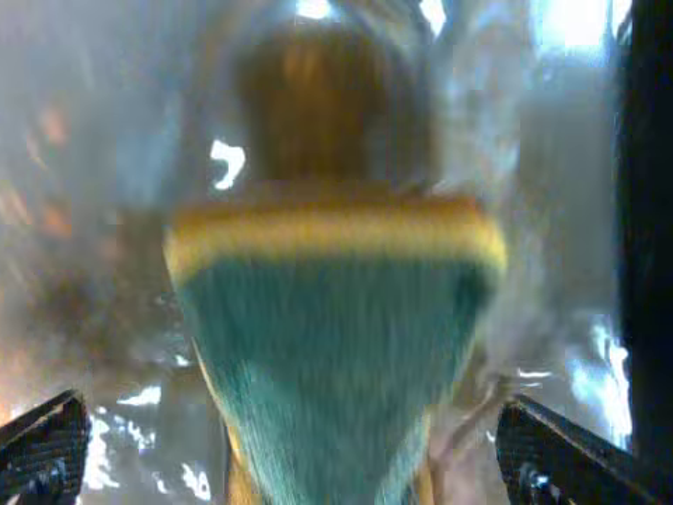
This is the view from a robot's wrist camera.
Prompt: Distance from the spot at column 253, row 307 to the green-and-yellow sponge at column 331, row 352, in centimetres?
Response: 1.5 cm

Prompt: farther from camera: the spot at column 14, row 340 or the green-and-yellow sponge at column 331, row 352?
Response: The spot at column 14, row 340

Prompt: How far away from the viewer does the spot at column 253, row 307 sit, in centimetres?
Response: 7.1 cm

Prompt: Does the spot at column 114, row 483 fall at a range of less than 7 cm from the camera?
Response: No

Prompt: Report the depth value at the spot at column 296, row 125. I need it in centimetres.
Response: 8.4 cm

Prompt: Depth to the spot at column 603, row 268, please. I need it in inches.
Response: 3.9 in

